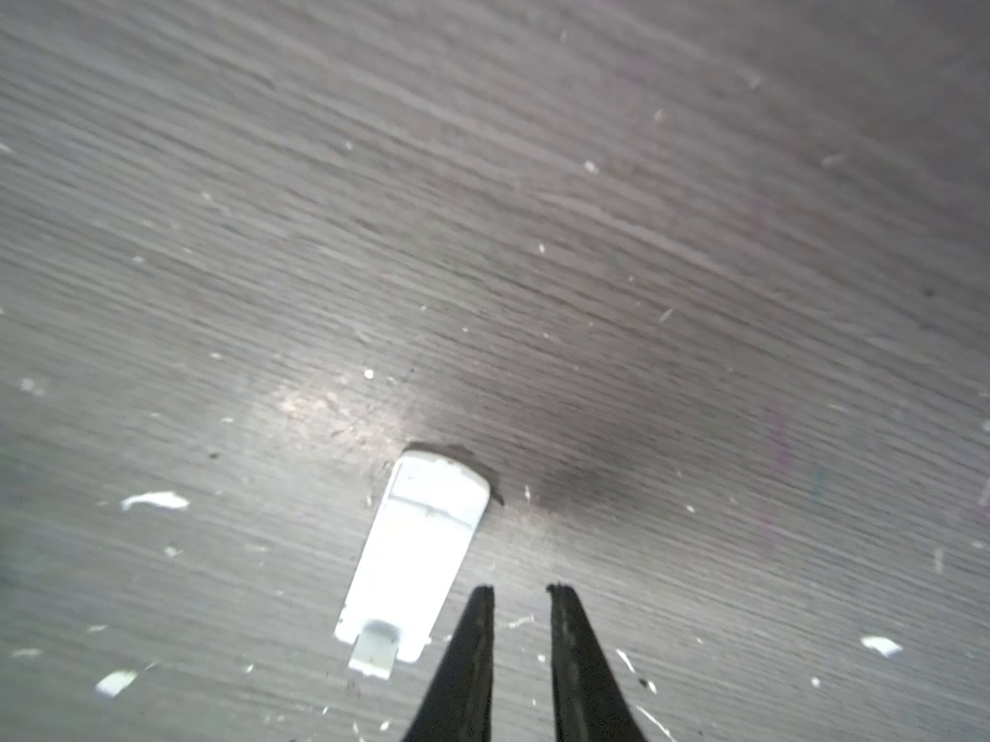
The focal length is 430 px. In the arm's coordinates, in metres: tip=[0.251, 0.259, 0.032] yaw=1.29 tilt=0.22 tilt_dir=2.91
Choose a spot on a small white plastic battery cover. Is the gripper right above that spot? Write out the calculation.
Small white plastic battery cover: at (436, 497)
Spot straight below the gripper: (522, 534)
Gap right in the picture ≈ -0.023 m
Gap up in the picture ≈ 0.013 m
Picture right, in the arm's axes = (cos(yaw), sin(yaw)) = (cos(1.29), sin(1.29)) = (0.277, 0.961)
Picture up, in the arm's axes = (-sin(yaw), cos(yaw)) = (-0.961, 0.277)
Move = gap right * picture right + gap up * picture up = -0.023 * (0.277, 0.961) + 0.013 * (-0.961, 0.277) = (-0.019, -0.019) m
Goal = tip + move = (0.251, 0.259) + (-0.019, -0.019) = (0.232, 0.240) m
Length of the move = sqrt((-0.019)^2 + (-0.019)^2) = 0.027 m
Lined up (within 0.02 m)? 0.027 >= 0.02, so no
